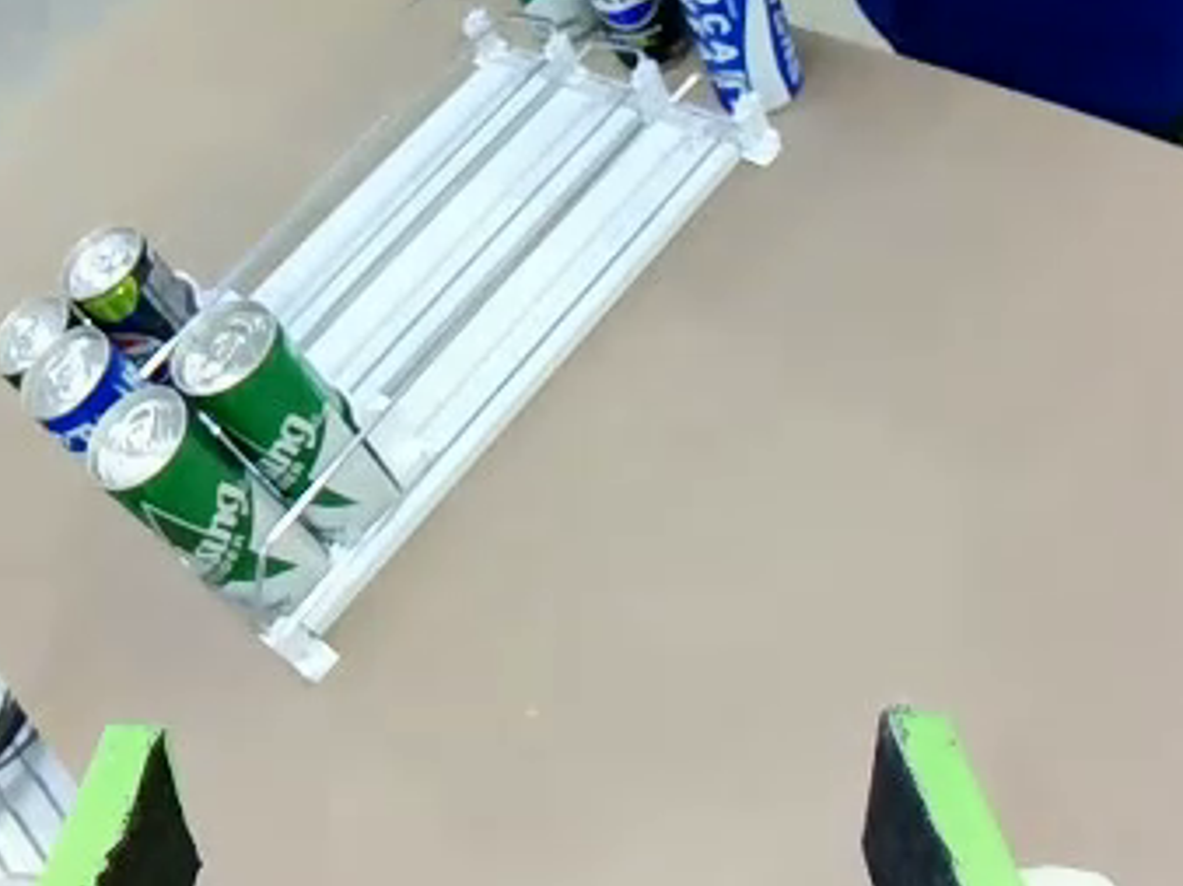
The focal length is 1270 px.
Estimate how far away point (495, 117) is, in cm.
78.3
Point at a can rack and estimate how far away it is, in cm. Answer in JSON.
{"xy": [495, 215], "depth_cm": 72.8}
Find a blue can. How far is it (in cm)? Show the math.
Position in the image: (82, 372)
Edge pixels: (43, 427), (113, 343)
Span in pixels = sqrt((113 - 43)^2 + (427 - 343)^2) = 109 px
True span ≈ 5.1 cm
Distance from the camera = focal length * true span / span in pixels = 1270 * 5.1 / 109 = 59.4 cm
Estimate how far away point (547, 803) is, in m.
0.509
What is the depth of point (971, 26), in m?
0.853
